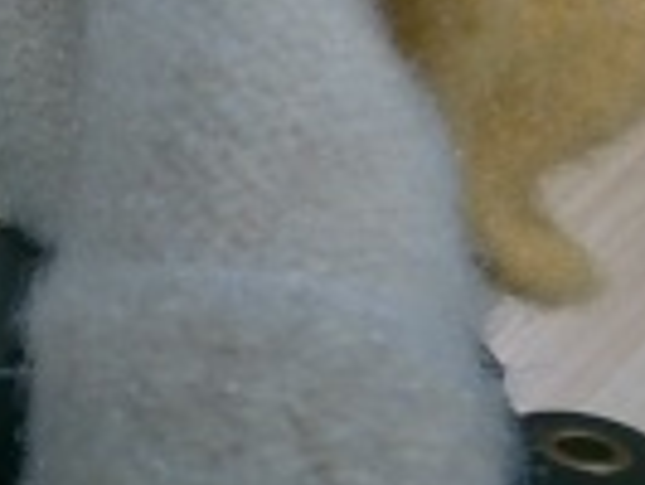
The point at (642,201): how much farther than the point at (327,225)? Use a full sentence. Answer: The additional distance from the camera to the point at (642,201), beyond the point at (327,225), is 255 mm.
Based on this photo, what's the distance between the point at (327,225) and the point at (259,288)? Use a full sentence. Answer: The distance from the point at (327,225) to the point at (259,288) is 7 mm.
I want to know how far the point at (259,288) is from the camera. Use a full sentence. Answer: From the lens, the point at (259,288) is about 73 mm away.
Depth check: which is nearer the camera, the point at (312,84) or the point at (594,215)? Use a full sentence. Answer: Of the point at (312,84) and the point at (594,215), the one in front from the camera's view is the point at (312,84).
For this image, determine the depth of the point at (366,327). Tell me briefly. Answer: The camera depth at the point at (366,327) is 74 mm.
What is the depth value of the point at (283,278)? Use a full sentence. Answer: The distance between the camera and the point at (283,278) comes out to 73 mm.
